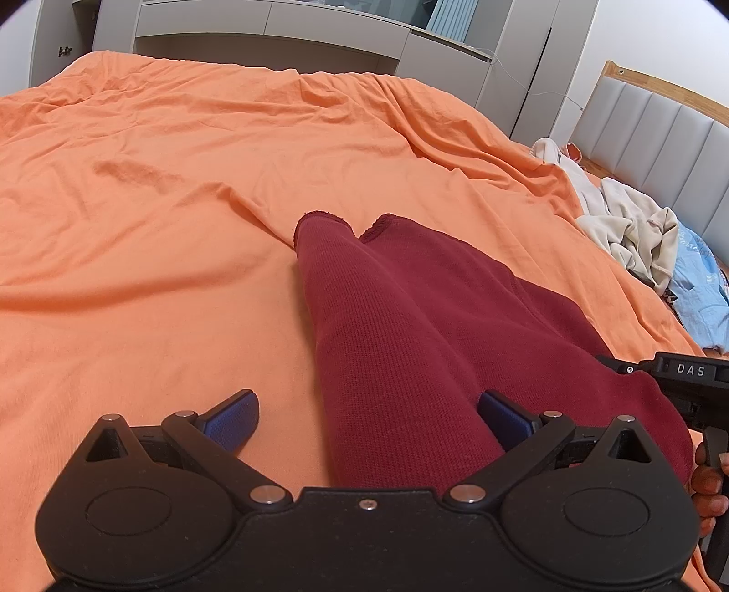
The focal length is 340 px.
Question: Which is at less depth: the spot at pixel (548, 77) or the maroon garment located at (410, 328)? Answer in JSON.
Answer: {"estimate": "maroon garment located at (410, 328)"}

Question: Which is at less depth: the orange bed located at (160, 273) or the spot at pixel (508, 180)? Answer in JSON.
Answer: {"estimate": "orange bed located at (160, 273)"}

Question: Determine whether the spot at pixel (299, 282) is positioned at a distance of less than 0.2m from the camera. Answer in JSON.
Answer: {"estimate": false}

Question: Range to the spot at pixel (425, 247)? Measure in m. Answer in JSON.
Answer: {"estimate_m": 0.247}

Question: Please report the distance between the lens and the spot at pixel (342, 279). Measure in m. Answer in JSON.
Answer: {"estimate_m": 0.174}

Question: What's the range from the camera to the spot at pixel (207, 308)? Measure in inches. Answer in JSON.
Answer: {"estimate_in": 7.9}

